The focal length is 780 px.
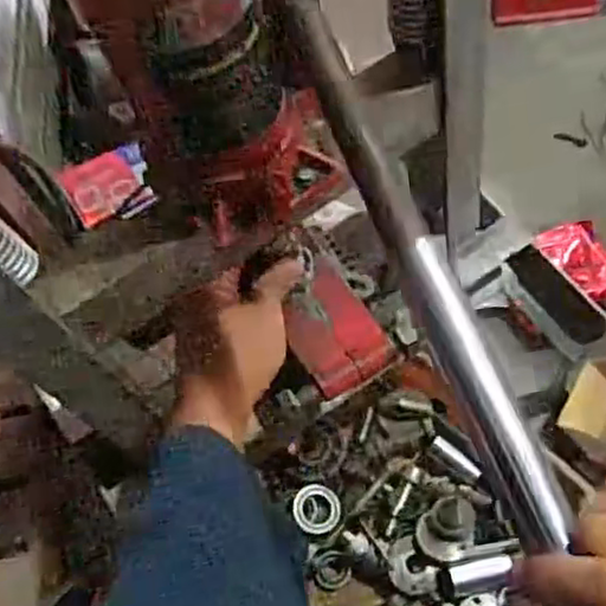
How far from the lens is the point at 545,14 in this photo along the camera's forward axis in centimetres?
98.6

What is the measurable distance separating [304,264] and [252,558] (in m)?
0.30

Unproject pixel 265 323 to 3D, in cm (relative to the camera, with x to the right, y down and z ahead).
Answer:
(-2.2, 1.5, 52.7)

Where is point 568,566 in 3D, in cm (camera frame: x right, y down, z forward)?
(9.9, 9.9, 27.3)

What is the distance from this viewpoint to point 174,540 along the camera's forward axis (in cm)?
69.5

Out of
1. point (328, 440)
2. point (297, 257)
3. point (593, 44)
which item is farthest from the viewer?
point (593, 44)

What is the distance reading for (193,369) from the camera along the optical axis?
1.652 ft

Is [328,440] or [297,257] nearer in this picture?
[297,257]

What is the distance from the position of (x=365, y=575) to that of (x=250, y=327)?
322mm

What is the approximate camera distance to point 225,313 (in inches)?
19.95

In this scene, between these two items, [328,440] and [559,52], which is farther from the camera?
[559,52]

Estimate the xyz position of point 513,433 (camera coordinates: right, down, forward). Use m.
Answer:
(0.086, 0.054, 0.305)

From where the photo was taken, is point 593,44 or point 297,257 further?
point 593,44

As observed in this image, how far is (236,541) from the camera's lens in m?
0.70

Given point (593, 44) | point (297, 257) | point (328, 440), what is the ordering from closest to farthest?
point (297, 257) < point (328, 440) < point (593, 44)

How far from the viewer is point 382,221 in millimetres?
343

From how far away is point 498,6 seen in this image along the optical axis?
98.5cm

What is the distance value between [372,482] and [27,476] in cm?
31.1

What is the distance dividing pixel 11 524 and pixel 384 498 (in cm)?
32.9

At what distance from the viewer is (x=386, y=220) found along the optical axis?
1.125 feet

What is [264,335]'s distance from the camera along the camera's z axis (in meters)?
0.52

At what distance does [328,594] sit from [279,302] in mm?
322

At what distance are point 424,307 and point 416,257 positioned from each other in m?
0.02
